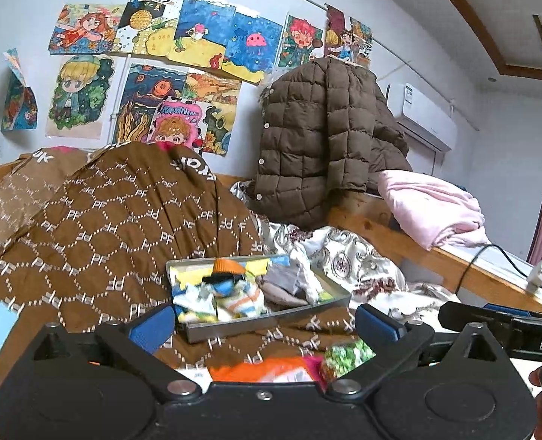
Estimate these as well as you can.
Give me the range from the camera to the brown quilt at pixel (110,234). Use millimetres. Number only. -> 536
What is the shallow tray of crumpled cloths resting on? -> a brown patterned cover
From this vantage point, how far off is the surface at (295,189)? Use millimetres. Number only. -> 947
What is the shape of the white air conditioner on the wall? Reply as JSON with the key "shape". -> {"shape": "rectangular"}
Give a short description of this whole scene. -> A bed or similar surface is covered with brown and white patterned bedding, with colourful cartoon-like pictures on the wall above it. A shallow container of crumpled cloths sits in the middle, with a puffy dark brown item and a pink cloth further back. Dark gripper parts with blue pads fill the bottom of the view.
